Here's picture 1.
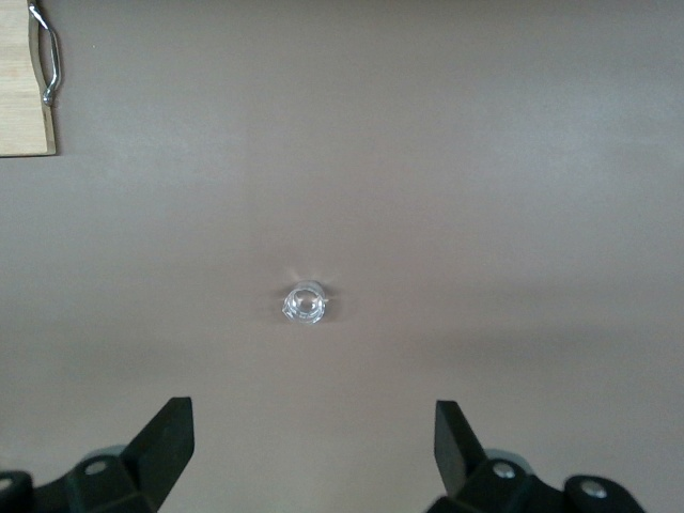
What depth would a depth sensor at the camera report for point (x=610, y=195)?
roughly 54.8 centimeters
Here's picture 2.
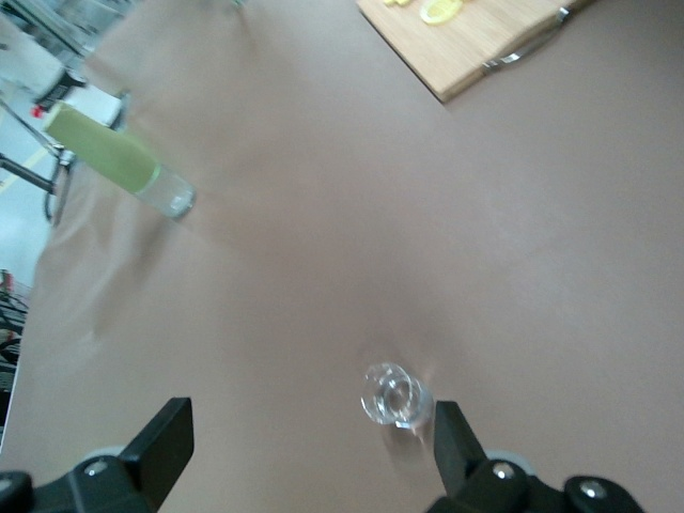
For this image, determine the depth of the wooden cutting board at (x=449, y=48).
roughly 55.6 centimeters
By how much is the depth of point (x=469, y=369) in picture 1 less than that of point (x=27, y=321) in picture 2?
26.6 centimeters
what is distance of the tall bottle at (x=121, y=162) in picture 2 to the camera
roughly 63.3 centimeters
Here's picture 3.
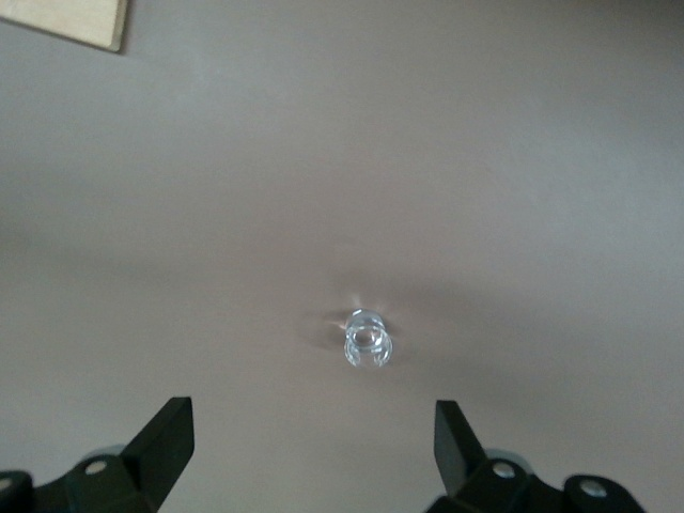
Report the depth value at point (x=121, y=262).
roughly 46.1 centimeters
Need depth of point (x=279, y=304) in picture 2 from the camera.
roughly 52.9 centimeters
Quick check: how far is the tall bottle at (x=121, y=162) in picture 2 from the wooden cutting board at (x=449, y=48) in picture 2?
roughly 51.1 centimeters
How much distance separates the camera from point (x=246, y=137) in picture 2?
roughly 74.3 centimeters
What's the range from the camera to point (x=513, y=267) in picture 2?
roughly 39.9 centimeters
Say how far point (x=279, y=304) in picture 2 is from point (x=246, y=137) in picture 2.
roughly 36.1 centimeters
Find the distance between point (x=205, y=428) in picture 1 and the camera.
roughly 59.6 centimeters
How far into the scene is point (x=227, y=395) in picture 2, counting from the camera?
roughly 50.6 centimeters
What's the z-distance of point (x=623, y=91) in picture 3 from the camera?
roughly 43.5 centimeters
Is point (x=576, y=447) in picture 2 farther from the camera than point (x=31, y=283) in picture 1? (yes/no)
no
